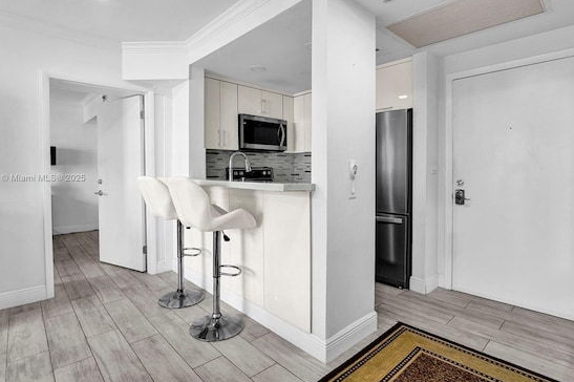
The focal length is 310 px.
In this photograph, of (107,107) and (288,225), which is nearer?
(288,225)

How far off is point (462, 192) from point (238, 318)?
7.83 feet

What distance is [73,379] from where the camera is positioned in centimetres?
178

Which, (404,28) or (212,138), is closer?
(404,28)

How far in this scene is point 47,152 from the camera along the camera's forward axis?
2.84m

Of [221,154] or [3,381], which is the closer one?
[3,381]

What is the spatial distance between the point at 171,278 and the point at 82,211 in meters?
3.86

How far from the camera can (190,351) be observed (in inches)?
80.7

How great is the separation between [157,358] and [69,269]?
8.26 ft

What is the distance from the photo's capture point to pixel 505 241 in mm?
2818

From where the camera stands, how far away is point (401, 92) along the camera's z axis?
3.08m

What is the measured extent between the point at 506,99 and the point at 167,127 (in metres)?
3.45

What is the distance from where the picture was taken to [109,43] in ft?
10.1

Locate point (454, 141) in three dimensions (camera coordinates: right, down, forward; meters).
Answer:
(1.67, -0.50, 3.05)

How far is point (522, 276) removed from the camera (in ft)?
8.98

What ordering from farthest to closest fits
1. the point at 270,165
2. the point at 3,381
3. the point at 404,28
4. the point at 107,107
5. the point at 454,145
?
the point at 270,165
the point at 107,107
the point at 454,145
the point at 404,28
the point at 3,381

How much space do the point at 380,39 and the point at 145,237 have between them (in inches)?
126

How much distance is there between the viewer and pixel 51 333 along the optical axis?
2.27 meters

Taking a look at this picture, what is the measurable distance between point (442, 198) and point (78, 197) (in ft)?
20.9

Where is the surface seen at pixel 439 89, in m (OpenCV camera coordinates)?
(1.54, -1.03, 3.09)

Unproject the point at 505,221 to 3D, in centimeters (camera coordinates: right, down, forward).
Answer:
(197, 27, 281)

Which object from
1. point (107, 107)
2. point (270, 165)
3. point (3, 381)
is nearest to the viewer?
point (3, 381)

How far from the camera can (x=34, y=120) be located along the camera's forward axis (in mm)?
2730
